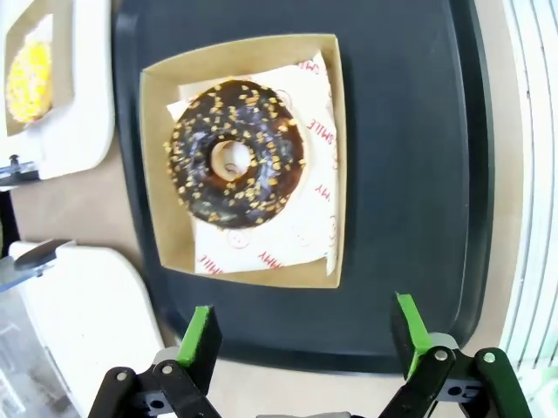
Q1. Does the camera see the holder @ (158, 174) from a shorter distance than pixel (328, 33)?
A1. no

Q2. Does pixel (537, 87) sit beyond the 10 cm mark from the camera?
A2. yes

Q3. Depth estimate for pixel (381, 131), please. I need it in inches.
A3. 7.2 in

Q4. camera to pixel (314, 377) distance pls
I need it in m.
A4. 0.247 m

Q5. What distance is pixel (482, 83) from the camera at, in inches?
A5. 5.9 in

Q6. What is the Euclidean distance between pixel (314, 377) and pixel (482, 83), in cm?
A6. 25.7 cm

